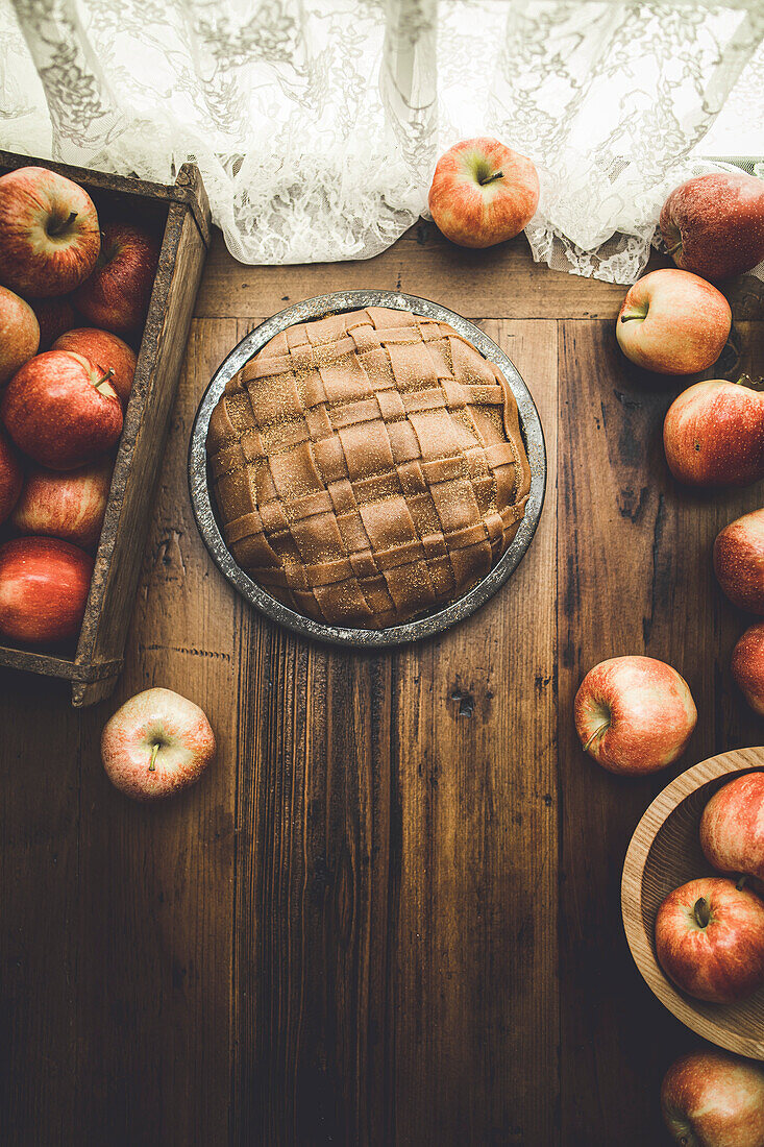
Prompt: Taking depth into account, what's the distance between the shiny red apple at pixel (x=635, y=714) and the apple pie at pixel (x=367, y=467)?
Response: 25.0 centimeters

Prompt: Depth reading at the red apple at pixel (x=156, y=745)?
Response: 58.7 centimeters

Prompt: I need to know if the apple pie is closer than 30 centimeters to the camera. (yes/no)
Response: no

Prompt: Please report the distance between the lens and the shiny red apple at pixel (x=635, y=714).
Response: 57.4 centimeters

